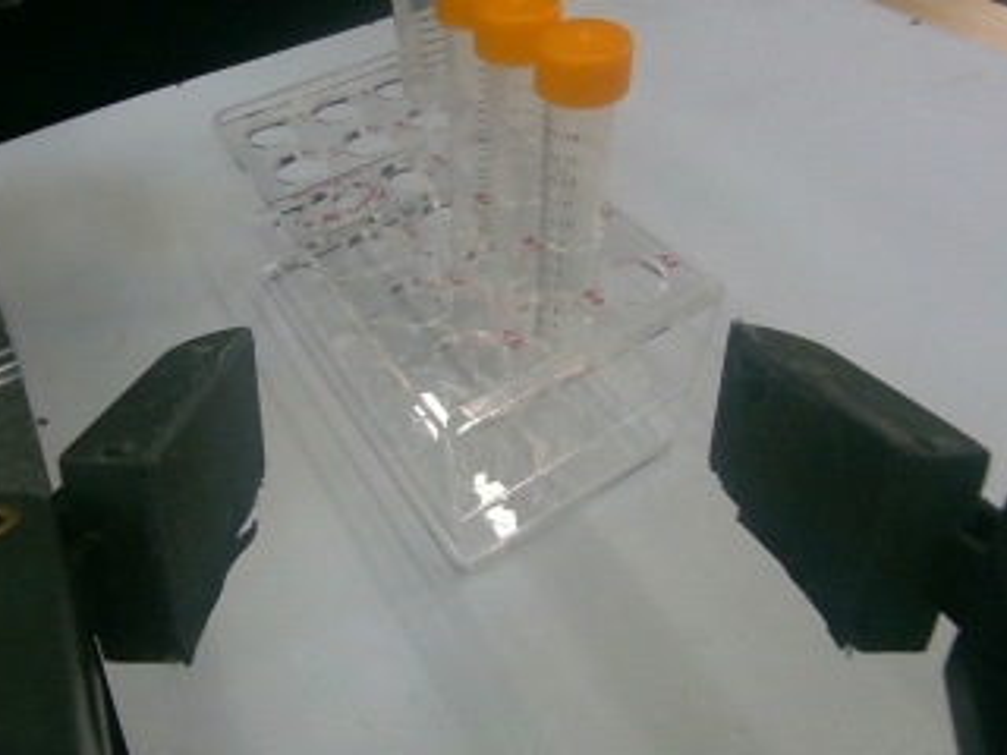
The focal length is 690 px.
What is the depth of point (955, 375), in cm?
23.2
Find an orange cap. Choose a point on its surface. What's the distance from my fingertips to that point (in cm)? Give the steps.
Where the fingertips would meet: pixel (494, 417), depth: about 11.2 cm
Orange cap: pixel (586, 48), depth: about 14.2 cm
Forward = object depth - fingertip depth = 14.2 - 11.2 = 3.0 cm
Right of the fingertips: about 2.2 cm
Down from the fingertips: about -7.5 cm
Distance = sqrt(forward^2 + right^2 + down^2) = sqrt(3.0^2 + 2.2^2 + (-7.5)^2) = 8.4 cm
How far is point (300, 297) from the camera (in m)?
0.275
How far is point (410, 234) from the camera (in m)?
0.192
